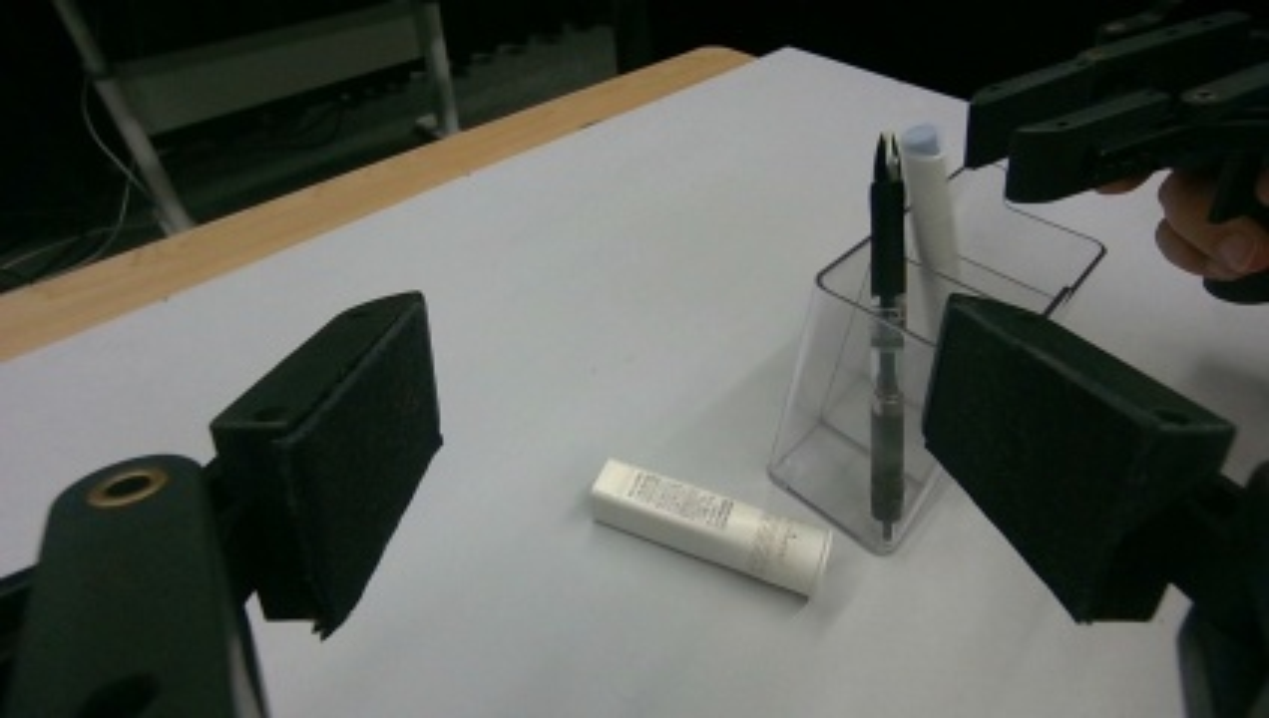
Input: Estimate the small white tube located at 662,510's real width, not how big it looks in the image. Tell me briefly.
Output: Best guess: 2.4 cm.
Input: From where this photo was taken, how far away is the black pen located at 887,192? Tell me briefly.
Output: Roughly 21.4 cm.
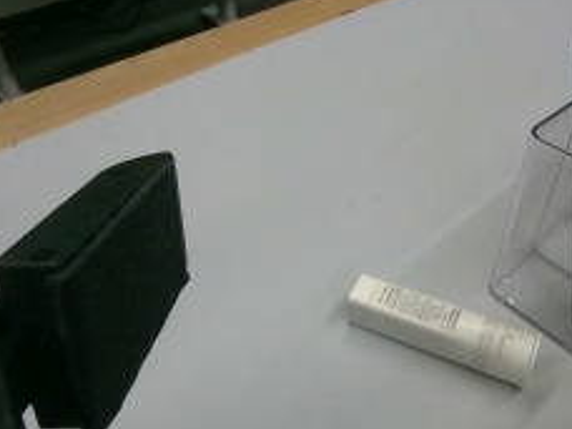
Input: From where this photo was taken, how far away is the small white tube located at 445,329? Tell me briefly.
Output: Roughly 24.4 cm.
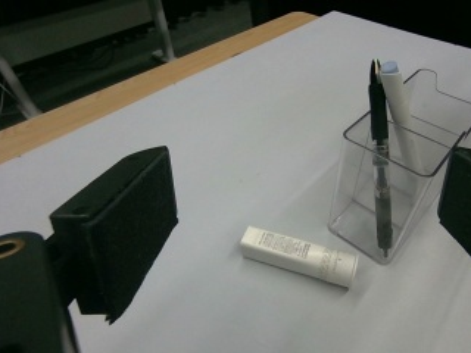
Input: From where this photo was taken, how far away is the black pen located at 380,133? Tell me briefly.
Output: Roughly 22.2 cm.
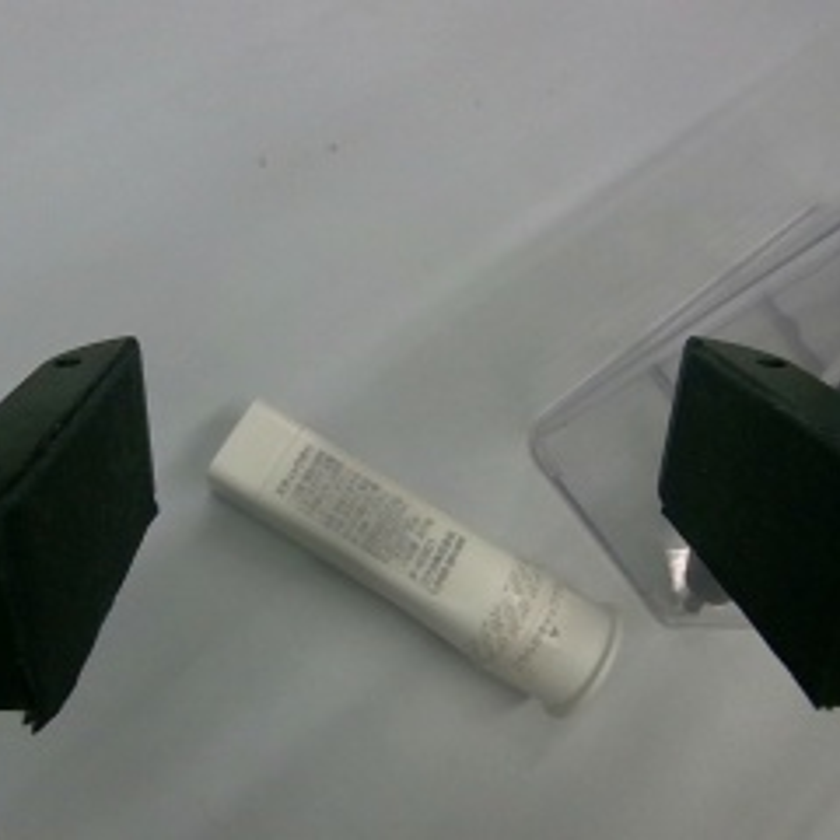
Input: From where this photo was taken, how far away is the small white tube located at 498,607? Tell me briefly.
Output: Roughly 15.0 cm.
